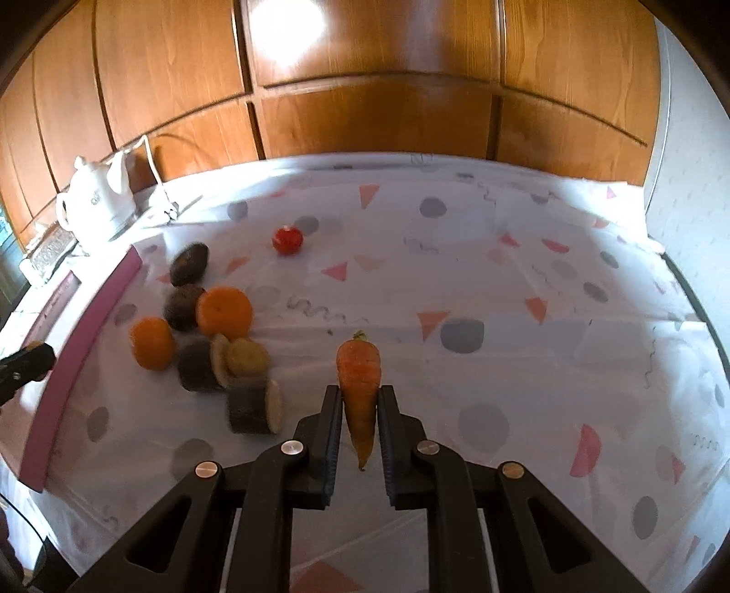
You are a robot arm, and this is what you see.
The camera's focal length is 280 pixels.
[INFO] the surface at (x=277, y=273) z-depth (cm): 23.9
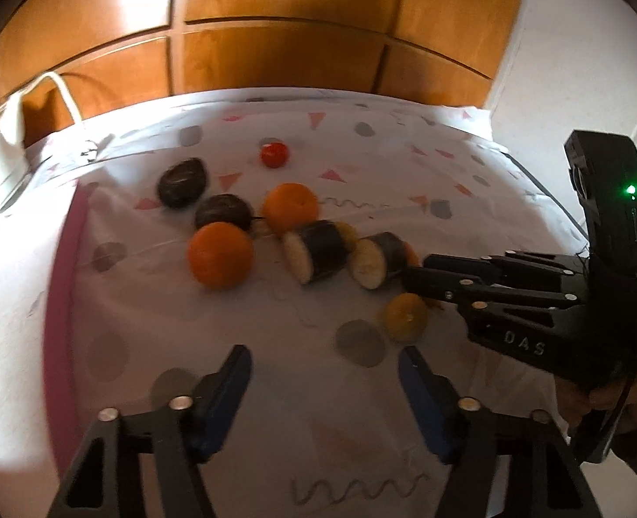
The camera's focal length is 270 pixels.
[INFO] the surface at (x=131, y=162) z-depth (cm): 22.4
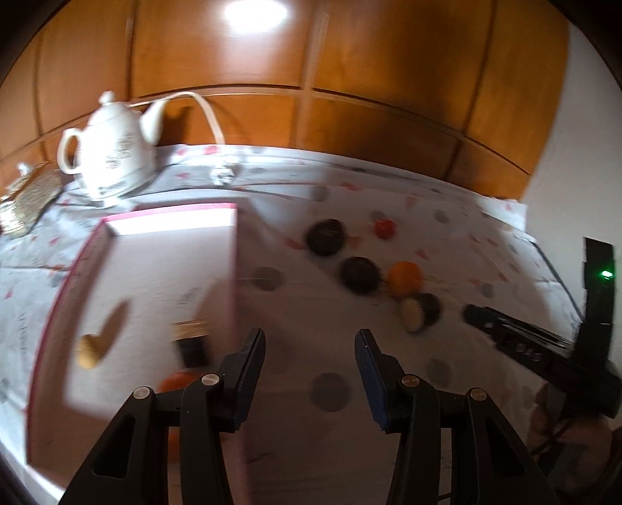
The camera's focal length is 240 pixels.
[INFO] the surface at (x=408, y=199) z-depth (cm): 37.4
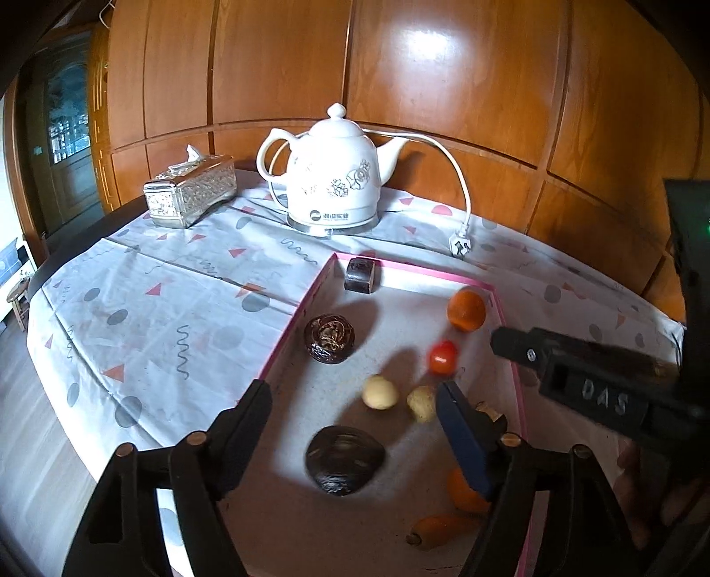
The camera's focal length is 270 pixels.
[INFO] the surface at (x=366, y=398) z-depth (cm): 18.6
